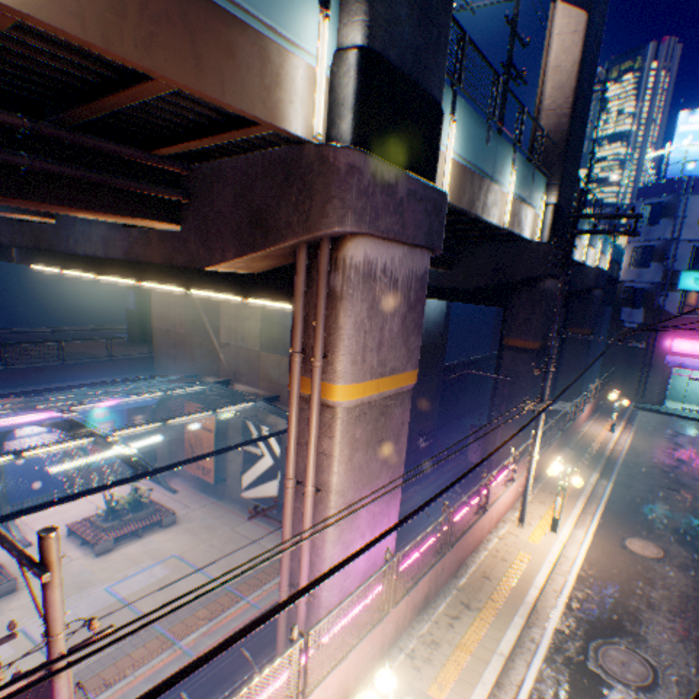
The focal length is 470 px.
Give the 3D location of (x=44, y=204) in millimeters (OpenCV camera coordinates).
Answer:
(-5071, -2391, 8499)

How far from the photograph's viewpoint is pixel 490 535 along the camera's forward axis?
13.2 meters

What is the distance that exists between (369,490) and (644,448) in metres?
19.8

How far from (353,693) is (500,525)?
770 centimetres

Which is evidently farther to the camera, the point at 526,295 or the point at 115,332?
the point at 115,332

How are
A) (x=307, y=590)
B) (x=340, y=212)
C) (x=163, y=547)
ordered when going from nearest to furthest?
1. (x=307, y=590)
2. (x=340, y=212)
3. (x=163, y=547)

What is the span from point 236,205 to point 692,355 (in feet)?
112

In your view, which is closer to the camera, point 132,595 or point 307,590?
point 307,590

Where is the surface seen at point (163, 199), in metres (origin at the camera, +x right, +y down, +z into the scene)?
(-3.73, -3.00, 10.11)

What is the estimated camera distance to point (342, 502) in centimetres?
963

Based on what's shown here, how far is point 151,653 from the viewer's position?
15.8 meters

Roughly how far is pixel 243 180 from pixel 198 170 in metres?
1.34

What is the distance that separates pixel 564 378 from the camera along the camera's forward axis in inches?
1264

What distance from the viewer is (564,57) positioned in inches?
741

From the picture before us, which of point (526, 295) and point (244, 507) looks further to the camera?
point (244, 507)

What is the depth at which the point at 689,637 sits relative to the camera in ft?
31.7

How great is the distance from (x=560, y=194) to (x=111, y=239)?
16.7 m

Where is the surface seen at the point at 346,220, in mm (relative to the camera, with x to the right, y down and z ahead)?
(-15, -2190, 8227)

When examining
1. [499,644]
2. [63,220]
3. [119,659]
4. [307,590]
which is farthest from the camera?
[119,659]

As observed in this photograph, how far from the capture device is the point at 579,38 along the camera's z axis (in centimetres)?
1846

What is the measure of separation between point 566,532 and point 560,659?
210 inches

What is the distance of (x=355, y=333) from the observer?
29.5 ft

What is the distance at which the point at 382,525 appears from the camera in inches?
443
